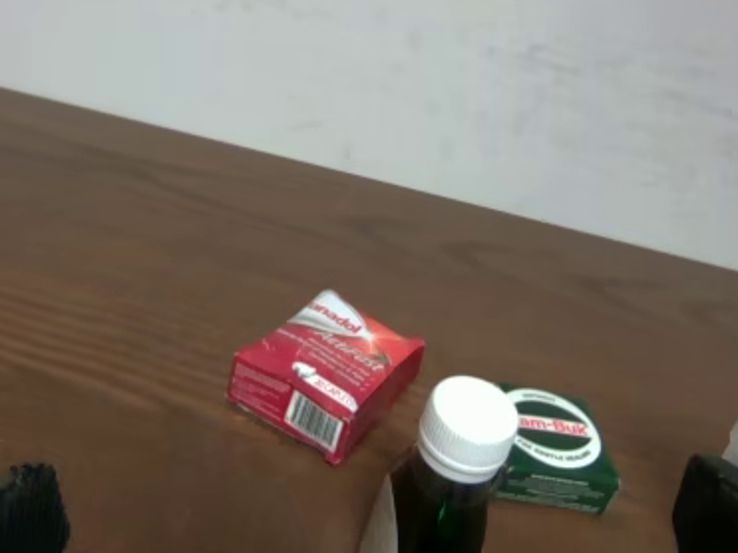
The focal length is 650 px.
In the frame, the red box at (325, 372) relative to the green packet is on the left.
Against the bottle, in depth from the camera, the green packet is farther.
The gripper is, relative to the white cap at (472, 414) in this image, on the left.
